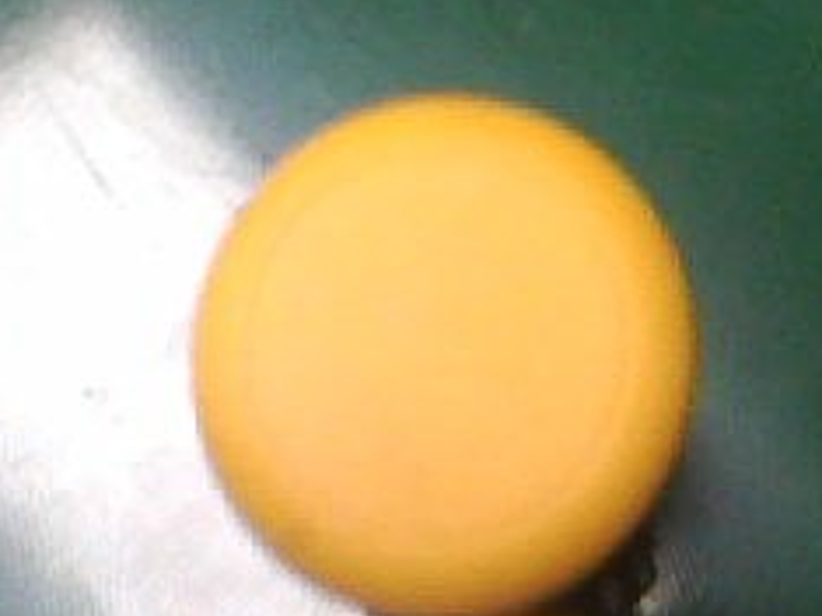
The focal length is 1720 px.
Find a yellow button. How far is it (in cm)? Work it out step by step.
Pixel: (445, 337)
Edges: (266, 539), (627, 178)
Apparent span = √((627 - 266)² + (539 - 178)²) = 511 px
Actual span ≈ 4.2 cm
Distance = focal length × actual span / apparent span = 1720 × 4.2 / 511 = 14.1 cm
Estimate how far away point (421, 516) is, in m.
0.13
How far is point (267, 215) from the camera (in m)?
0.14
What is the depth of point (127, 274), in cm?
20.8
